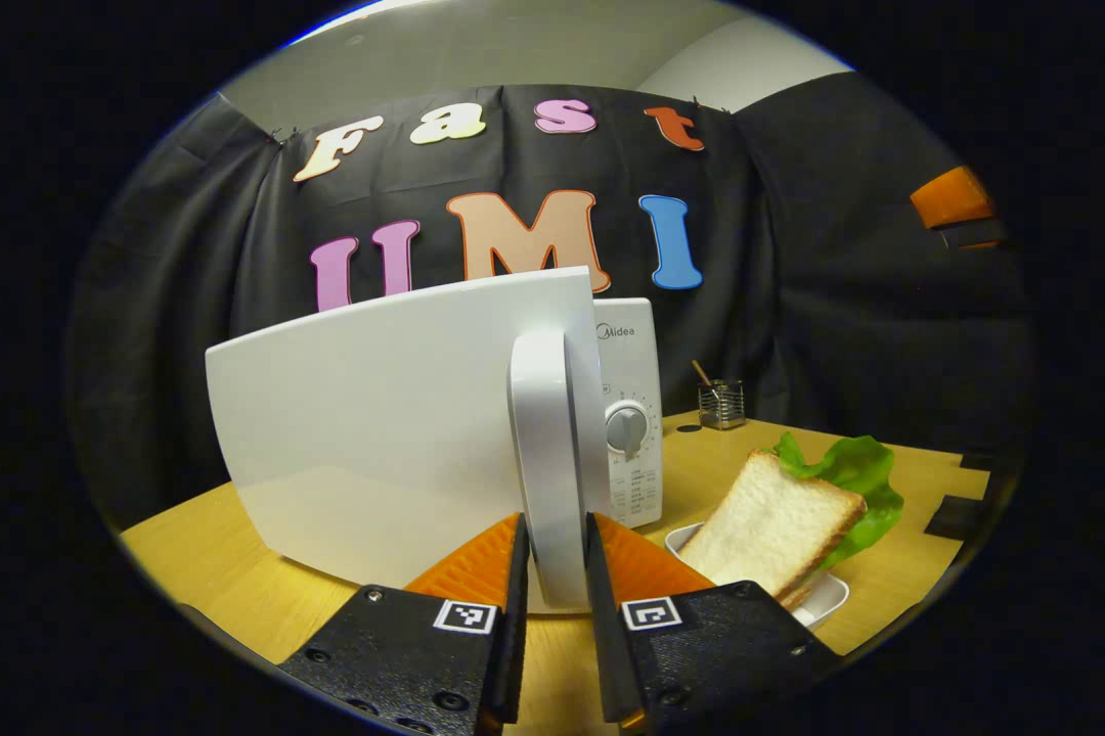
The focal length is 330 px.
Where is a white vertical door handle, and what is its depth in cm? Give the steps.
Pixel: (545, 450)
Edges: (519, 472), (578, 467)
Apparent span = sqrt((578 - 519)^2 + (472 - 467)^2) = 59 px
Physical span ≈ 2.0 cm
Distance from the camera = focal length * physical span / apparent span = 330 * 2.0 / 59 = 11.2 cm
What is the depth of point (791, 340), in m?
0.802
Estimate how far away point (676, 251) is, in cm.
73.2
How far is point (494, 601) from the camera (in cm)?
6.9
